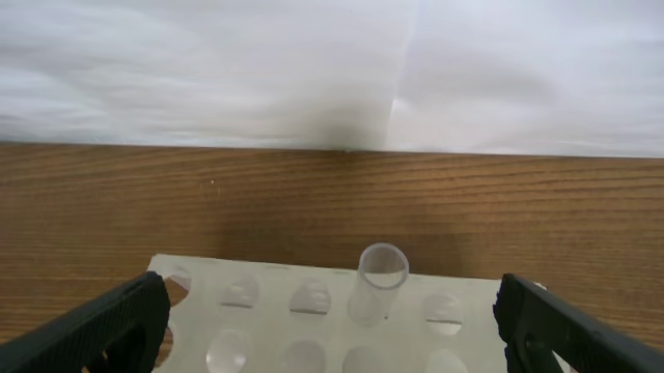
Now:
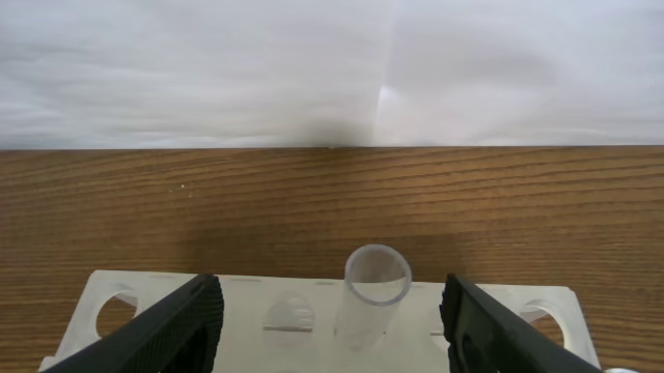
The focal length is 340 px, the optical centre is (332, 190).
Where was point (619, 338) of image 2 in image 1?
hidden
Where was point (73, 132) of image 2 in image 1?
[115, 129]
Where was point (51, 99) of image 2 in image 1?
[100, 102]
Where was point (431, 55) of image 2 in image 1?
[439, 73]
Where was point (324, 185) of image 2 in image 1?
[338, 186]
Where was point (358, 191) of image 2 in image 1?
[369, 192]
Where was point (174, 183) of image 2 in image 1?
[204, 179]
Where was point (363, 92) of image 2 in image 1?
[377, 104]
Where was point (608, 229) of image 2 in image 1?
[597, 235]
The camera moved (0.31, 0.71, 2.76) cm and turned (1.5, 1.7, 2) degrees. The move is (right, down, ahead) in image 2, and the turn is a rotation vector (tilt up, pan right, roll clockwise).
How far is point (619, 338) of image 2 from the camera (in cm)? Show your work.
In image 1: hidden, so can't triangulate
Depth by eye ≈ 19.7 cm
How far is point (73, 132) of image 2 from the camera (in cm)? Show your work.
In image 1: (115, 129)
Lens distortion: small
Without the rotation = (115, 129) rotated by (-1.5, -1.7, -2) degrees = (100, 145)
Parallax in x = 100 - 73 = 27 px
Pixels from centre = 100 - 332 = -232 px
Depth = (focal length * move right - pixels from centre * move ahead) / parallax = (340 * 0.31 - (-232) * 2.76) / 27 = (105.4 - (-640.32)) / 27 = 745.72 / 27 = 27.6 cm
